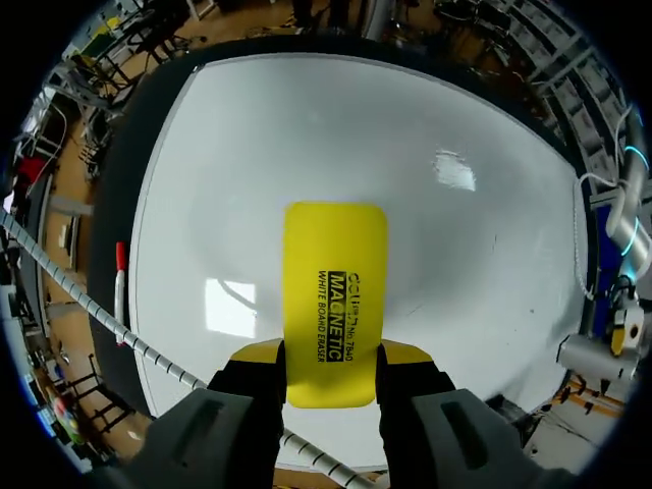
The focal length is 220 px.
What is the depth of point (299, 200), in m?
0.199
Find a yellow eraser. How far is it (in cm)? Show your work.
Pixel: (333, 239)
Edges: (284, 303), (382, 306)
Size in the image = √((382 − 284)² + (306 − 303)²) = 98 px
Physical size ≈ 4.2 cm
Distance = focal length × physical size / size in the image = 220 × 4.2 / 98 = 9.4 cm
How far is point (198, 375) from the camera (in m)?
0.181
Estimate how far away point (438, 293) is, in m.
0.200
